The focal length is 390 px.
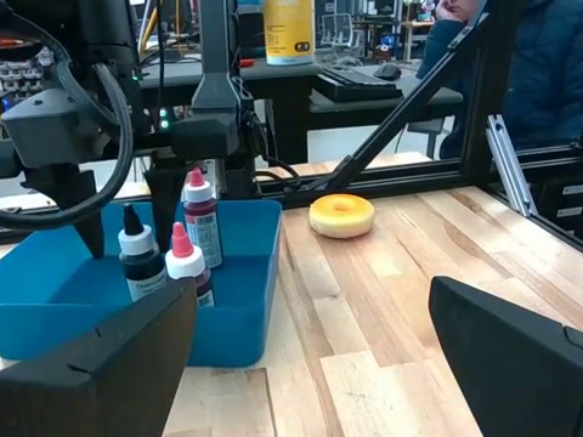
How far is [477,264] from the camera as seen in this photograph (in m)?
0.429

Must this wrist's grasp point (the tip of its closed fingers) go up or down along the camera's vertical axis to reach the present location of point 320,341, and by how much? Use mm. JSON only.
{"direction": "down", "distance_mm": 86}

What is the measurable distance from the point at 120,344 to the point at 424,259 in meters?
0.415

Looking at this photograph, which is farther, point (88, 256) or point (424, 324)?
point (88, 256)

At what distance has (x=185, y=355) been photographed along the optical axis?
0.317 ft

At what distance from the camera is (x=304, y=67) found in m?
0.847

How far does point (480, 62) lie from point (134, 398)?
23.25 inches

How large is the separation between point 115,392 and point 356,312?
12.67 inches

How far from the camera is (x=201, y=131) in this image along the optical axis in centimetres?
27.5

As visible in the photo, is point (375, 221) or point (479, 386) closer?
point (479, 386)

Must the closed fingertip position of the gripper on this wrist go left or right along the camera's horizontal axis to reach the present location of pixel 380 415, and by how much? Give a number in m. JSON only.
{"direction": "right", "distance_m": 0.055}

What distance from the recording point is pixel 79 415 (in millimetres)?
54

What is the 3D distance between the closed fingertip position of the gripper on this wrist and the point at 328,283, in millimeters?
304

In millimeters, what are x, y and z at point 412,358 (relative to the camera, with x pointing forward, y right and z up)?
(316, 96, -112)

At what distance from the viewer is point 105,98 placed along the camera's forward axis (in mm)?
248

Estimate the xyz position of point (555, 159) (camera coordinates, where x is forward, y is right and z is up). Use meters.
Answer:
(0.642, 0.425, 0.095)

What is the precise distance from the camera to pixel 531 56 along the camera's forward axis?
3.578ft

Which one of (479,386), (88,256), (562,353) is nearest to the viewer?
(562,353)

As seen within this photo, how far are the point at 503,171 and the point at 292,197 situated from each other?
29.6 centimetres

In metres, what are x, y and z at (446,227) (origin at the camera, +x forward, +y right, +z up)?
(0.503, 0.195, -0.012)

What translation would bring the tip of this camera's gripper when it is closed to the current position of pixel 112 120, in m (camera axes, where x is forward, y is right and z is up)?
(0.127, -0.116, 0.080)

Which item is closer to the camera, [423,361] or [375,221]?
[423,361]

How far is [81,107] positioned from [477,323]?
0.230 m

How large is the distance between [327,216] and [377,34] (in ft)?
14.415

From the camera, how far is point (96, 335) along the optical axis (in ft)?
0.225

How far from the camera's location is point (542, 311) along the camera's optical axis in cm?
35.7

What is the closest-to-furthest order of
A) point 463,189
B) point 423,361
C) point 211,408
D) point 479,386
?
point 479,386 < point 211,408 < point 423,361 < point 463,189
